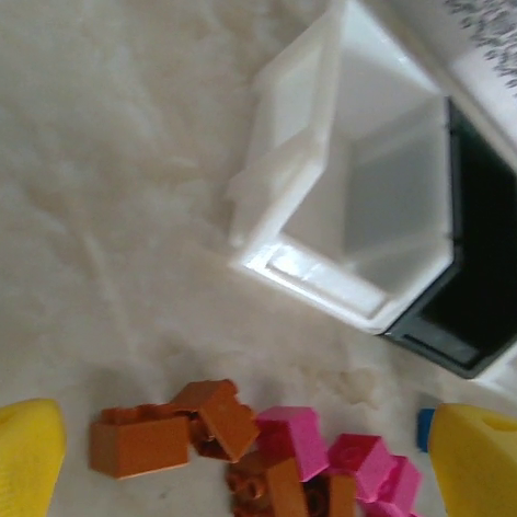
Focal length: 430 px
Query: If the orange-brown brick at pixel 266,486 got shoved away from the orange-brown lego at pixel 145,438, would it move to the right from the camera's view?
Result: yes
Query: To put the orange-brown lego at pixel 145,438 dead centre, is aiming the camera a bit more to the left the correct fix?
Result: yes
